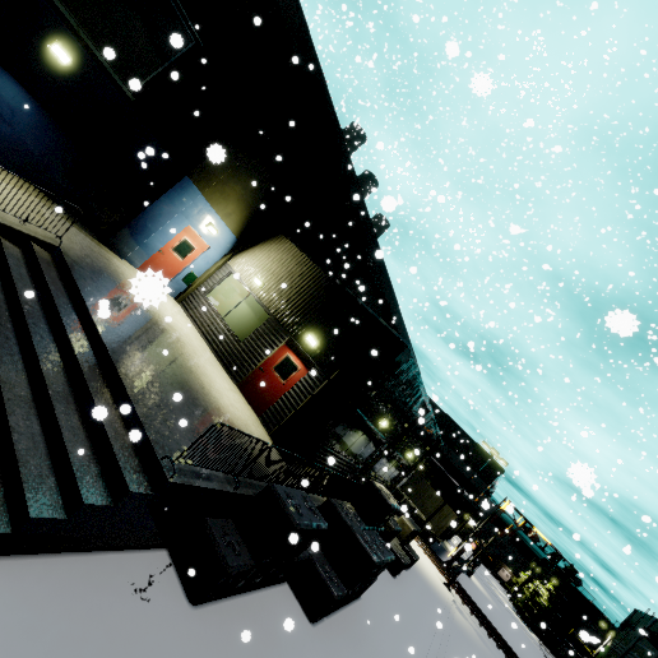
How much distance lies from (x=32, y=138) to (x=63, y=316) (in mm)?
6338

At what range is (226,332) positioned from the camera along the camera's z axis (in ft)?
49.5

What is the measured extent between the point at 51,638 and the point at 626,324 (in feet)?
20.0

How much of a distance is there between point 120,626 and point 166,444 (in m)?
2.27

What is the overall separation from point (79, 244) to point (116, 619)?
29.1ft

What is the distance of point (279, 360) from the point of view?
1403 cm

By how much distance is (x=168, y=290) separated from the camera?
184 cm

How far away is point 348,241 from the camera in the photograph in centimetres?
2114

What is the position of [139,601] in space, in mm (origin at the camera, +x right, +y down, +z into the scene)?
(-2655, 3766, 5920)

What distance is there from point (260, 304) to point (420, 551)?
93.0ft

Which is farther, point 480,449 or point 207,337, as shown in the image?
point 480,449

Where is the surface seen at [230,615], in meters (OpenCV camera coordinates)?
(-1.74, 4.94, 7.46)

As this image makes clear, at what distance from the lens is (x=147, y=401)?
7158mm

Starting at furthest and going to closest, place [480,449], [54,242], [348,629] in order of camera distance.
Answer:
[480,449] → [348,629] → [54,242]

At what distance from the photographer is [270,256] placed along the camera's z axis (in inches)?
629

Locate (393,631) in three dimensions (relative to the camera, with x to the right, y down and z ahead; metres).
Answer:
(2.07, 9.85, 14.35)

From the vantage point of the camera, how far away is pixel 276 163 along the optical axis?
15147 mm

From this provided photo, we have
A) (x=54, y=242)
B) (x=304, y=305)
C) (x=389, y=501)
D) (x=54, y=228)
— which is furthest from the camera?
(x=304, y=305)

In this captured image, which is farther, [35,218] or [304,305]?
[304,305]

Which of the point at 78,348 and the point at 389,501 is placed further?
the point at 389,501

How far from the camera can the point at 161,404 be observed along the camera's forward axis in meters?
7.56

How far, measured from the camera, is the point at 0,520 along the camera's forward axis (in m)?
4.49

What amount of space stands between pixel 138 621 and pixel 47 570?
57.2 inches
